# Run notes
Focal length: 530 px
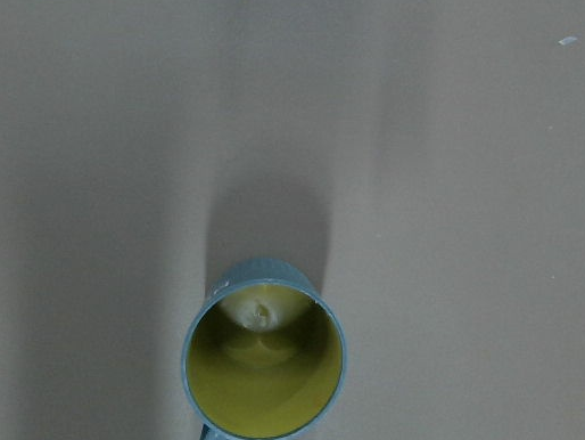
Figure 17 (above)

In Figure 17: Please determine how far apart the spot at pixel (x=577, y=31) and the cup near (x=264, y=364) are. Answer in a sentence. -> The spot at pixel (x=577, y=31) and the cup near (x=264, y=364) are 0.317 meters apart.
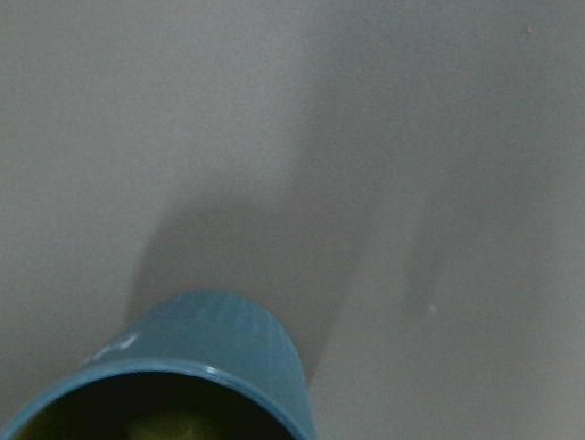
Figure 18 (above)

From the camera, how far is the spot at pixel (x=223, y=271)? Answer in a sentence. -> The estimated depth of the spot at pixel (x=223, y=271) from the camera is 0.211 meters.
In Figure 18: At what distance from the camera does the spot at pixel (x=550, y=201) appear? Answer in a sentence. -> In camera coordinates, the spot at pixel (x=550, y=201) has a depth of 0.216 meters.
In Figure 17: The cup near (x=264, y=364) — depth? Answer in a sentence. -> Seen from the camera, the cup near (x=264, y=364) lies at a depth of 0.358 meters.
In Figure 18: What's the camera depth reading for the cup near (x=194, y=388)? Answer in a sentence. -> In camera coordinates, the cup near (x=194, y=388) has a depth of 0.213 meters.
